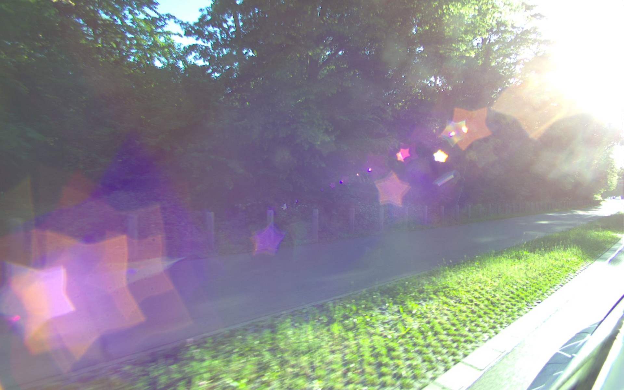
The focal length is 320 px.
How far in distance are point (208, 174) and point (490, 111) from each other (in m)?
14.8

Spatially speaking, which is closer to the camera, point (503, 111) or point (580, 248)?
point (580, 248)

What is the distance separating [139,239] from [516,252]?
8709 millimetres

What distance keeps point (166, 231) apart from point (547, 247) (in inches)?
388

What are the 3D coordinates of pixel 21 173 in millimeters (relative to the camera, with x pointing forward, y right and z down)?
(10596, -9392, -577)

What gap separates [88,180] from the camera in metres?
8.33

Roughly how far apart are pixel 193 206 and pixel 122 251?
2437 millimetres

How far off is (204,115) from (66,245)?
4213mm

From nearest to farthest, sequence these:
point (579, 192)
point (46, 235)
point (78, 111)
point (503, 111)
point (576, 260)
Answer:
point (46, 235) → point (576, 260) → point (78, 111) → point (503, 111) → point (579, 192)

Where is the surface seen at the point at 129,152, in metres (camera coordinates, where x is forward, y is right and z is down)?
(9.71, -5.36, -1.12)

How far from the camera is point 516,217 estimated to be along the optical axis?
19.7m

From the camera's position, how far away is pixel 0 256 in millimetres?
5465

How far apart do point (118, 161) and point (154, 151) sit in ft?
5.25

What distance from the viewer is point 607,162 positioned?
2036 inches

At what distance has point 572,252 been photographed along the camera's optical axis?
8.17m

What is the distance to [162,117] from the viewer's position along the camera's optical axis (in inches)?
394

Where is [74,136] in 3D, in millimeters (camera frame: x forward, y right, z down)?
(10729, -7773, -1771)

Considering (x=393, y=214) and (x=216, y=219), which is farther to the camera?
(x=393, y=214)

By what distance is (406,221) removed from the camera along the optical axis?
12.7 meters

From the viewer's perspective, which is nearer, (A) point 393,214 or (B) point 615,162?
(A) point 393,214

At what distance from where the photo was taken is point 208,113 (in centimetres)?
824

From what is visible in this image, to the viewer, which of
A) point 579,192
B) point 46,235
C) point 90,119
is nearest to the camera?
point 46,235

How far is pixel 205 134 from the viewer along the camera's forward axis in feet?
30.1
